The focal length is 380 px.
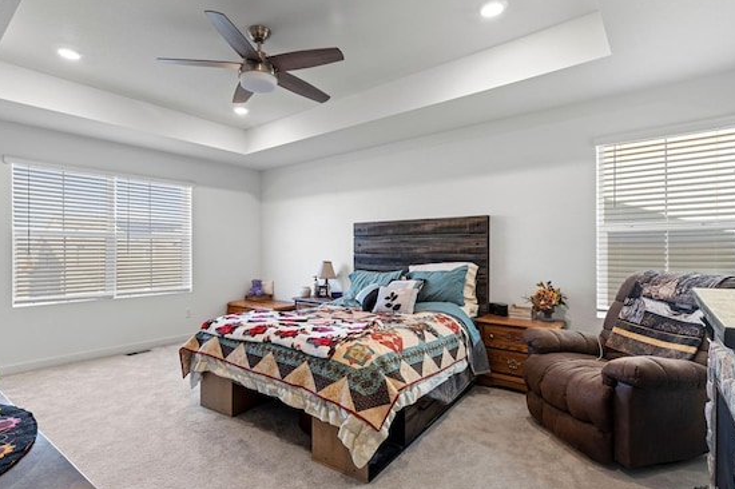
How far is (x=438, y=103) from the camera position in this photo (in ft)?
11.3

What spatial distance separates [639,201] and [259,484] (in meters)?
3.52

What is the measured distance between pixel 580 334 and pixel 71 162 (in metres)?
5.30

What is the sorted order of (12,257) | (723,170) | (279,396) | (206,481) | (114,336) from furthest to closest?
(114,336) > (12,257) > (723,170) > (279,396) > (206,481)

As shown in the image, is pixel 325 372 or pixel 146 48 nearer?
pixel 325 372

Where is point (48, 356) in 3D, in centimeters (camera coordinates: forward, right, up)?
(398, -341, -120)

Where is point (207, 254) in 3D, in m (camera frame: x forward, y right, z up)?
(5.46, -2.30, -0.15)

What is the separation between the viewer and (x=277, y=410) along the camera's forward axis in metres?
2.92

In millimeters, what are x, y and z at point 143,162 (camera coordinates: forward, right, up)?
(4799, -2829, 1032)

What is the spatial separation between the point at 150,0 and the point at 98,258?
3.14 m

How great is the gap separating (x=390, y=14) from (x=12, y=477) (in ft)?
9.65

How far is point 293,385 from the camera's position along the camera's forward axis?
7.69 feet

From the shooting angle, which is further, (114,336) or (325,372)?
(114,336)

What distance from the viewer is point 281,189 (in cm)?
587

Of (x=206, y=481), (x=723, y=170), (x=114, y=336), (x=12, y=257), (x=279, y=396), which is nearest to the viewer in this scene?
(x=206, y=481)

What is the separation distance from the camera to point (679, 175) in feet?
10.2

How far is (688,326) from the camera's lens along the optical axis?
2.38 m

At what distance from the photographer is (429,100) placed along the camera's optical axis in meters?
3.49

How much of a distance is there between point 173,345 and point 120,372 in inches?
42.2

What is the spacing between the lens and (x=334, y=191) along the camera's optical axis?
522cm

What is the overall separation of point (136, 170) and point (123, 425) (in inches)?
128

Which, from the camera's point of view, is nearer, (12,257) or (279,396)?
(279,396)

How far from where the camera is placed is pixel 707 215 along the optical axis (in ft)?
9.84
